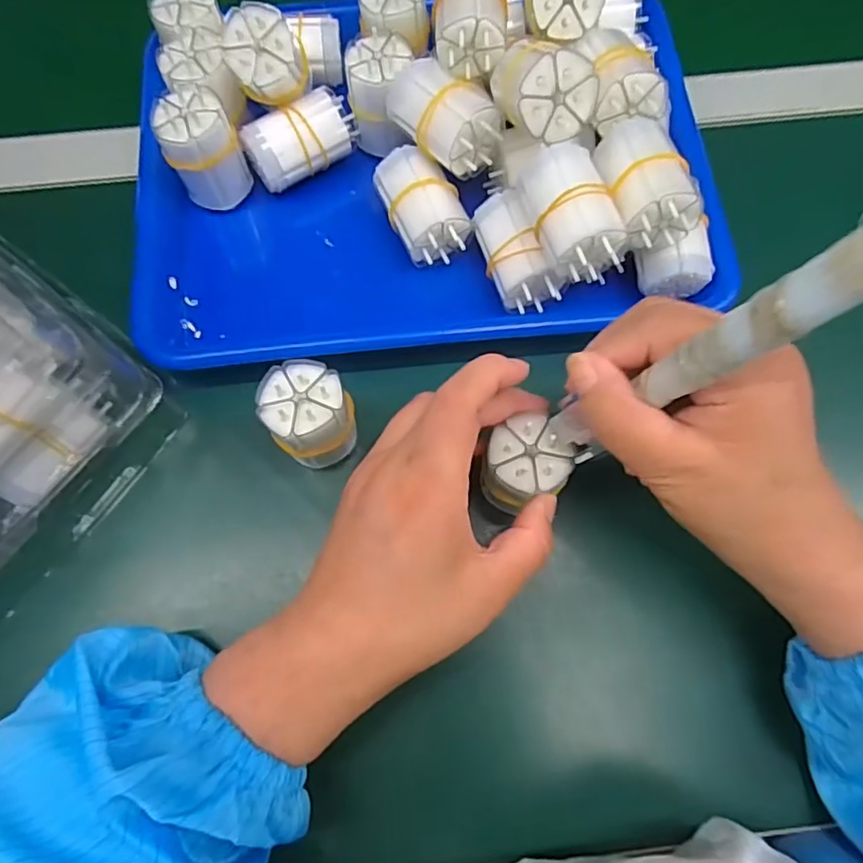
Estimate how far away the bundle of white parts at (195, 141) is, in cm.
33.9
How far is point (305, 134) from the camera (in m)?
0.339
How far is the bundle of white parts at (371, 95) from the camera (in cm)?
35.1
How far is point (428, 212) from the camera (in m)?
0.324
